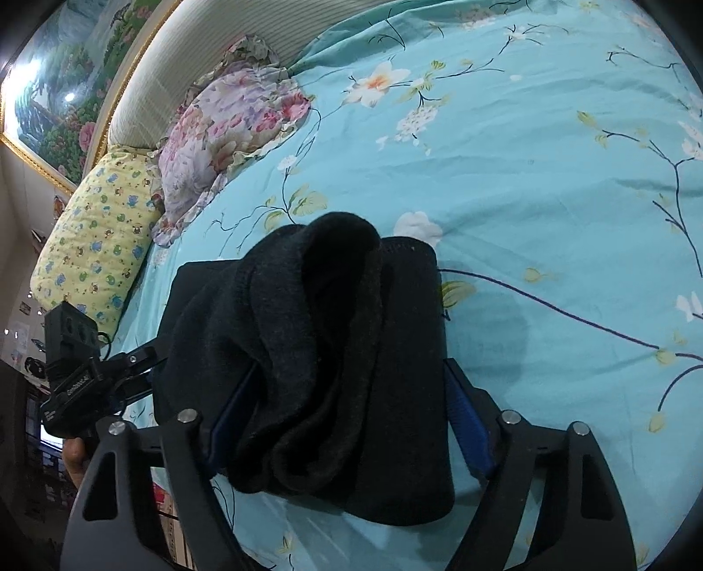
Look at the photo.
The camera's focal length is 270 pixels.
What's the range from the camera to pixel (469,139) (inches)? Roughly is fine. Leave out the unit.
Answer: 6
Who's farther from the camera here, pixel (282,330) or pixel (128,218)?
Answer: pixel (128,218)
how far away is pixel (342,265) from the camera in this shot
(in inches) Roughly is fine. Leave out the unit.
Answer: 5
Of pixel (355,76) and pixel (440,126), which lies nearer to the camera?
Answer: pixel (440,126)
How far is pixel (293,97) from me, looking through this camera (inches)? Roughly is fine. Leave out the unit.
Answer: 15
